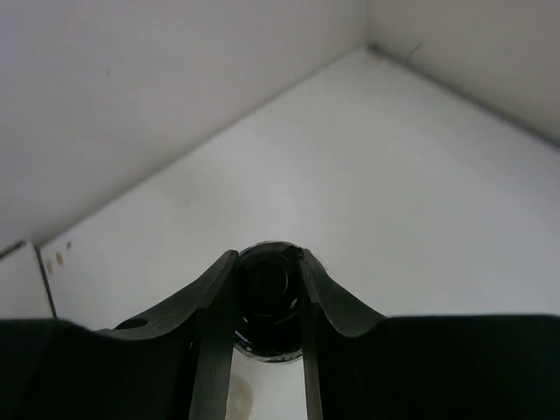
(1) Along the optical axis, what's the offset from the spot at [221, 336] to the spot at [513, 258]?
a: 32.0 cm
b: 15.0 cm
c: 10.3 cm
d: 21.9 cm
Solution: a
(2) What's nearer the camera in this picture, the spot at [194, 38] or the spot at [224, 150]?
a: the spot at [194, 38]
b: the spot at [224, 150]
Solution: a
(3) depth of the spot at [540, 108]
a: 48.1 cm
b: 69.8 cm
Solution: a
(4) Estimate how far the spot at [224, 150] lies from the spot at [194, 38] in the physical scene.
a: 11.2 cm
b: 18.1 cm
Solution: b
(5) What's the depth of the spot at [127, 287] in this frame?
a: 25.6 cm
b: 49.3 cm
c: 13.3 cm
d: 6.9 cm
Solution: b
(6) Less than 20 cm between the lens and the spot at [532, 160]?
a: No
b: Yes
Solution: a
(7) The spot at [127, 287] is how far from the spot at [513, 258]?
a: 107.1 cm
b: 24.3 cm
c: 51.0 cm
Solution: c
